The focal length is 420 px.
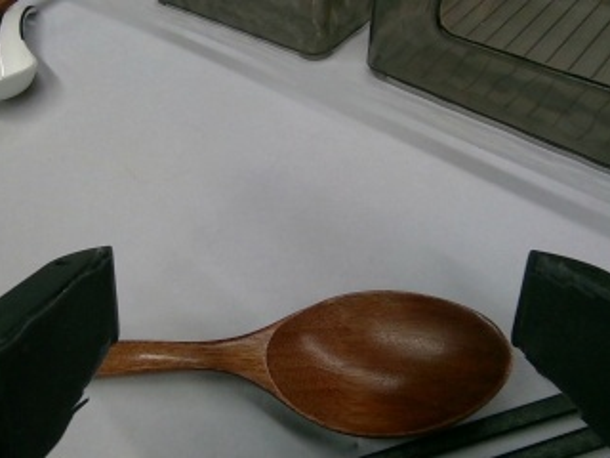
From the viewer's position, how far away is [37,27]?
0.28 meters

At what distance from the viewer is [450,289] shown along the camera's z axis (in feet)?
0.47

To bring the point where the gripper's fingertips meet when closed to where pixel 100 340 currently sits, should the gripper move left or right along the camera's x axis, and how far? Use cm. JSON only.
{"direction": "left", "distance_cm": 3.9}

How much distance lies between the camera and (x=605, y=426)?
2.90 inches

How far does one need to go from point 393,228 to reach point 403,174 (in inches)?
1.09

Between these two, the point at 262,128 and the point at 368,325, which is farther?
the point at 262,128

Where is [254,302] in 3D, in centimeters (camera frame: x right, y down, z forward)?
(-1.8, 2.6, 14.4)

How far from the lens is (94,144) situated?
198 mm

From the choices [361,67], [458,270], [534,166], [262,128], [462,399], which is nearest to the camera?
[462,399]

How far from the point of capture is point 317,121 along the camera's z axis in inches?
7.76

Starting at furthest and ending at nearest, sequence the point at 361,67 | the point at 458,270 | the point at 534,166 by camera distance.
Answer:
the point at 361,67 → the point at 534,166 → the point at 458,270

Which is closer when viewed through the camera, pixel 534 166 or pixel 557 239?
pixel 557 239

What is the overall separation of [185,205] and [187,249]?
0.02 metres

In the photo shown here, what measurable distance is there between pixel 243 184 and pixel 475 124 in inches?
4.18

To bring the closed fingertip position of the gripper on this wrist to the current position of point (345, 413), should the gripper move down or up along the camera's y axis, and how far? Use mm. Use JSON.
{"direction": "down", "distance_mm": 44}

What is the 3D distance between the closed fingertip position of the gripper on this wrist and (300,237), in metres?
0.05

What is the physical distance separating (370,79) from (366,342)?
0.14m

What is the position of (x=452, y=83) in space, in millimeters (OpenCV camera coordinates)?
(64, -63, 185)

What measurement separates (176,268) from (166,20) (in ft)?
0.63

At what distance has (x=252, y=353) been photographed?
0.403 feet

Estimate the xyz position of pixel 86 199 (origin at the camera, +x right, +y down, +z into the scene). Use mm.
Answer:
(-97, -13, 177)

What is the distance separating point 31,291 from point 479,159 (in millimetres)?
167

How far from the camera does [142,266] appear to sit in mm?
155

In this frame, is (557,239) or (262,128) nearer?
(557,239)

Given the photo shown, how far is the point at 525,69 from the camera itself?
16.1 centimetres

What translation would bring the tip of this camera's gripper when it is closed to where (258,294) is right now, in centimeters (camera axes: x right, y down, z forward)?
(-1.6, 1.7, 3.3)

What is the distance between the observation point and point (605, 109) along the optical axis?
0.15m
